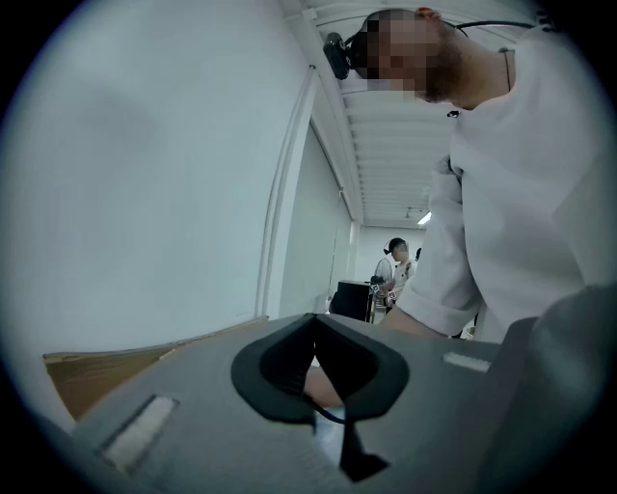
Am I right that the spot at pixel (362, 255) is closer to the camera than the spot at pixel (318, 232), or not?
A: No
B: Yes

A

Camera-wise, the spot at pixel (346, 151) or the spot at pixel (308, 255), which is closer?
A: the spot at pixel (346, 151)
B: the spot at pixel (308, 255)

B

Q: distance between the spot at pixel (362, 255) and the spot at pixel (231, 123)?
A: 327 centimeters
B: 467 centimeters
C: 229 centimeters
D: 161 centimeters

B

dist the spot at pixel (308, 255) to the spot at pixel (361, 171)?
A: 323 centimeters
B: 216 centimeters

B

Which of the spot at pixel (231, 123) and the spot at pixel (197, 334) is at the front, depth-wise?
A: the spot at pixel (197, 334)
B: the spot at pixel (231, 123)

A

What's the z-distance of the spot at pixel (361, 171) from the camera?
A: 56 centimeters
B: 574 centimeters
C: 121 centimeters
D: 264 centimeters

D

